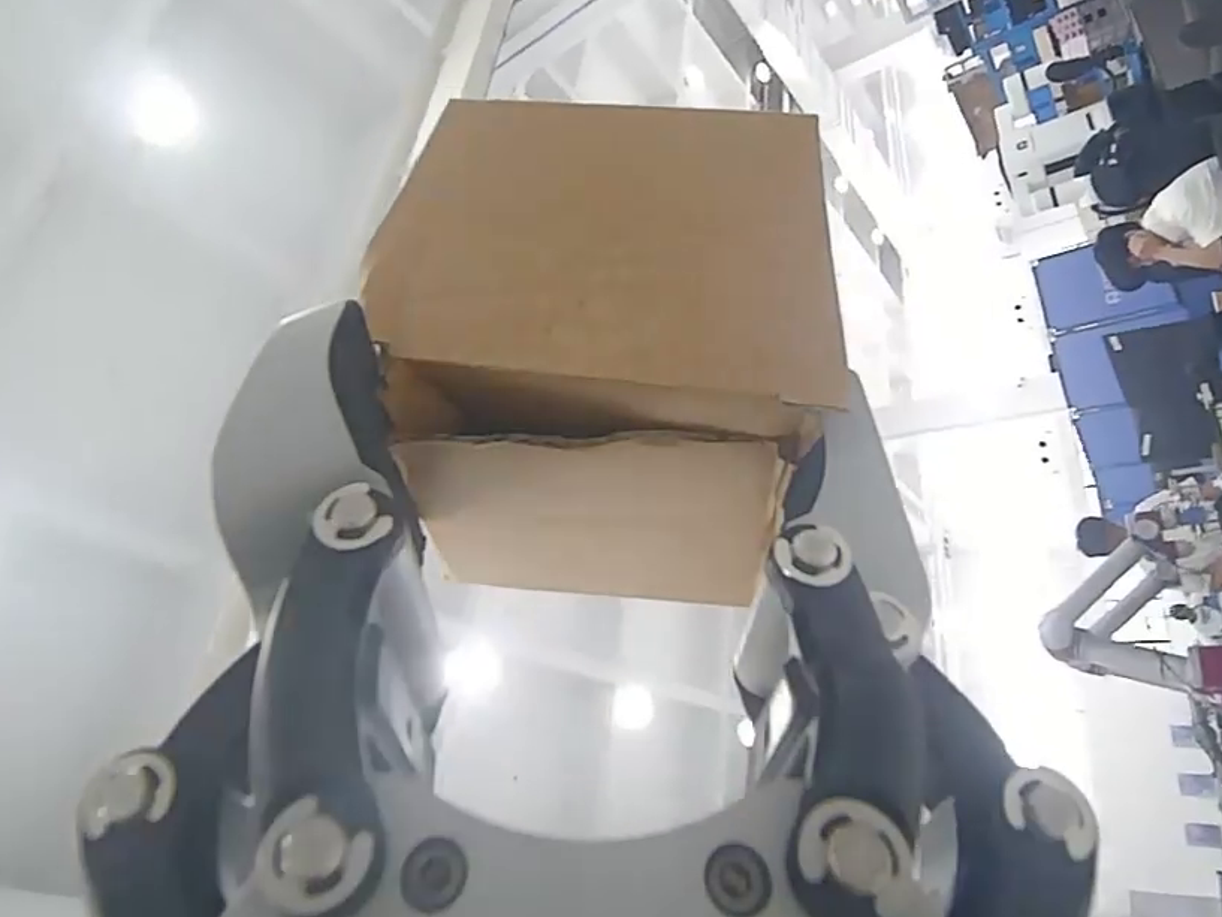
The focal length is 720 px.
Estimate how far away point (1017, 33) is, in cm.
601.7
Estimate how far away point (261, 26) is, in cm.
590.6
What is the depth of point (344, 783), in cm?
6.3
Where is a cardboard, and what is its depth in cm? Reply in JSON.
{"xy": [599, 299], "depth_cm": 11.6}
